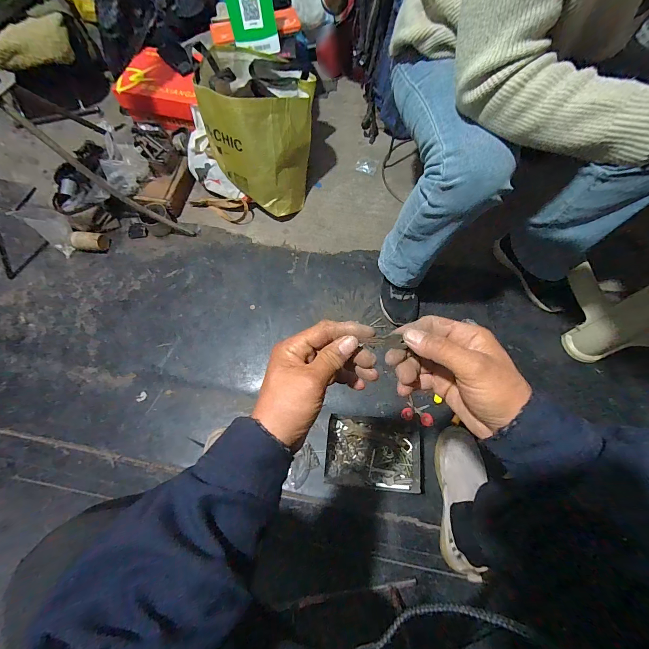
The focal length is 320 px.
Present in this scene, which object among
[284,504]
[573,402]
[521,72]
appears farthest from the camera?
[573,402]

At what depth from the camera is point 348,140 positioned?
0.954m

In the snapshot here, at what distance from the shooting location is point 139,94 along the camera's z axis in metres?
0.849

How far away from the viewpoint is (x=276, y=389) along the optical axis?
264 mm

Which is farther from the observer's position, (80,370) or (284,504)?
(80,370)

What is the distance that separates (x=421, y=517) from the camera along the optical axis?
62.6 centimetres

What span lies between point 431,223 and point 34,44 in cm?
107.1

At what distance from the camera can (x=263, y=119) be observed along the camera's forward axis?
0.673m

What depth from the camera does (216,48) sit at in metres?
0.715

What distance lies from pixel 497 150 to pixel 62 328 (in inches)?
36.01

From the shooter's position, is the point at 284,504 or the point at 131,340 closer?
the point at 284,504

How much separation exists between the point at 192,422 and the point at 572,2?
0.838 meters

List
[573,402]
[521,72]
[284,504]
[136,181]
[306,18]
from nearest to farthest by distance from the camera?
[521,72] < [284,504] < [573,402] < [136,181] < [306,18]

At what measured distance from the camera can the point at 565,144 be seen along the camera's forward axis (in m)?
0.363

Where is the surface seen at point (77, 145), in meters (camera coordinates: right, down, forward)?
(-0.640, -0.464, 0.825)

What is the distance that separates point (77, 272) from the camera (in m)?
0.787

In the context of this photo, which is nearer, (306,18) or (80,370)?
(80,370)

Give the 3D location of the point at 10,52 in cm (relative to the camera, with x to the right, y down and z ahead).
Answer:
(-74.6, -64.6, 75.8)

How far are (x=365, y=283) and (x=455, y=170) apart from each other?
396 millimetres

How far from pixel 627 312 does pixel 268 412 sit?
0.738 meters

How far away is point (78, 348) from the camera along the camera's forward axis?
0.720 m

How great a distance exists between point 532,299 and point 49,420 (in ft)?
3.618

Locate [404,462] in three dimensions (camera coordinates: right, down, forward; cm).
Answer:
(16.0, 27.7, 63.9)
